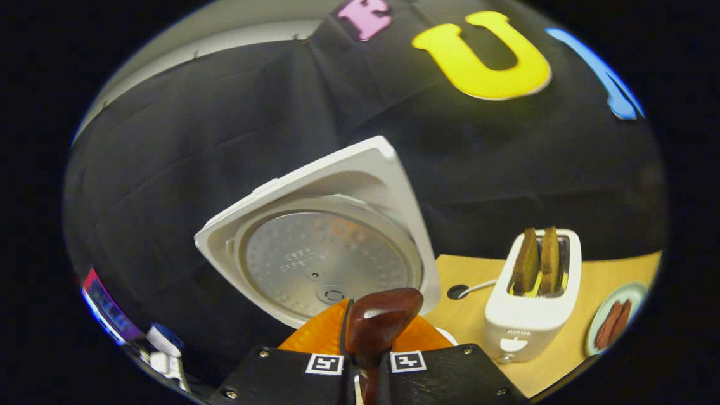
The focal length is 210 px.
What depth would a depth sensor at the camera report for the wooden spoon at (375, 324) (inches)? No need to be exact. Just the number.
3

dist the wooden spoon at (375, 324) to the surface at (264, 329) (inches)? No need to be exact. Just the number.
39

For the log: distance between the surface at (239, 180) and the surface at (421, 158) (inches)? No need to be exact. Just the number.
25

